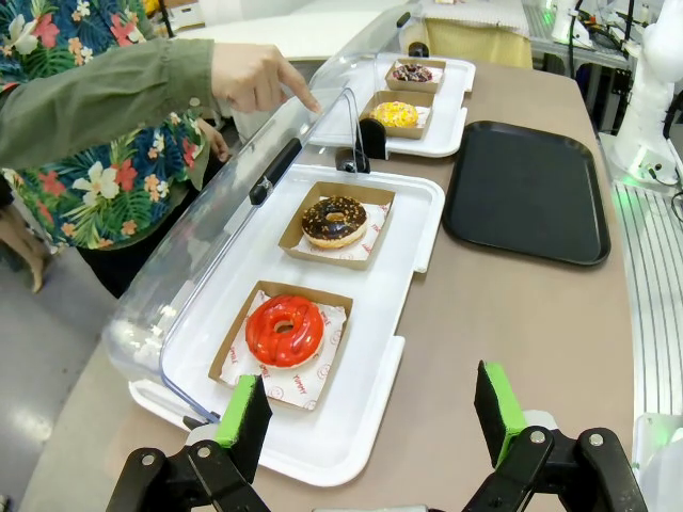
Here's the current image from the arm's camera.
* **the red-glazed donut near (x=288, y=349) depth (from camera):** 41.5 cm
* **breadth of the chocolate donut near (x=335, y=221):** 9.2 cm
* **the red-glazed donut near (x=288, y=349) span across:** 8.8 cm
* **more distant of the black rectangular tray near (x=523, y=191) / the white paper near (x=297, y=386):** the black rectangular tray
